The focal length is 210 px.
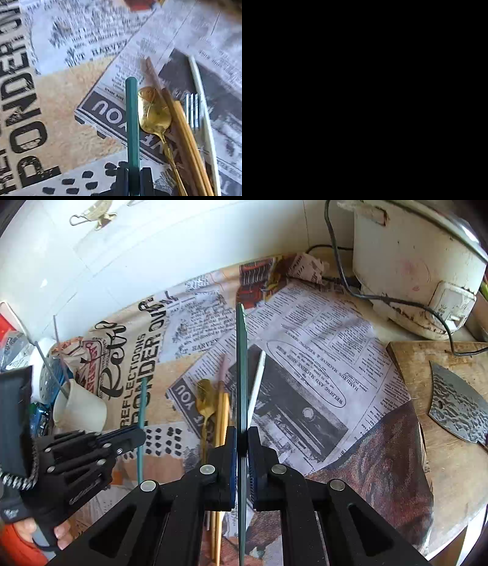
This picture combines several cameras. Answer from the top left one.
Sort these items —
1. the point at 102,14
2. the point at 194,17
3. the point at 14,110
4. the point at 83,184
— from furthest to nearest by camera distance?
the point at 194,17 → the point at 102,14 → the point at 14,110 → the point at 83,184

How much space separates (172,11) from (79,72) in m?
0.18

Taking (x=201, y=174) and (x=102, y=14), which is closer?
(x=201, y=174)

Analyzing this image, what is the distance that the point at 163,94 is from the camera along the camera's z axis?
222mm

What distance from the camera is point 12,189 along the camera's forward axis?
0.16 m

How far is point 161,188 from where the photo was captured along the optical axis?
180 mm

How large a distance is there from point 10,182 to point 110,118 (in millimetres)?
118

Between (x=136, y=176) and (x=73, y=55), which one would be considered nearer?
(x=136, y=176)

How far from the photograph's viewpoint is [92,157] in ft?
0.62

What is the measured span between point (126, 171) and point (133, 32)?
0.21 m

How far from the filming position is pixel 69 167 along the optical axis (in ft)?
0.59

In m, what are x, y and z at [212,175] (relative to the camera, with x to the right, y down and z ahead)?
(0.093, 0.078, 0.190)

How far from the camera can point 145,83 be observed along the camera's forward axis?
0.23 metres

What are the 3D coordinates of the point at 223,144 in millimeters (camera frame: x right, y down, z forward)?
(112, 49, 207)

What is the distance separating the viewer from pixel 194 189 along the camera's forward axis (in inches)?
6.96

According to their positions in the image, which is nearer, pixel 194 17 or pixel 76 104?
pixel 76 104

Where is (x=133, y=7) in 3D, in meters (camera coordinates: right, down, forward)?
(0.017, -0.139, 0.301)

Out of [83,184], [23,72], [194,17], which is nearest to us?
[83,184]

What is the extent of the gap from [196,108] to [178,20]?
152 millimetres

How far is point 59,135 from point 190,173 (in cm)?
13.2

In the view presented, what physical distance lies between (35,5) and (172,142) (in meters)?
0.28

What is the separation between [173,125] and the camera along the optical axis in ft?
0.68

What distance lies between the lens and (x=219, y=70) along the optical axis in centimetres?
25.6
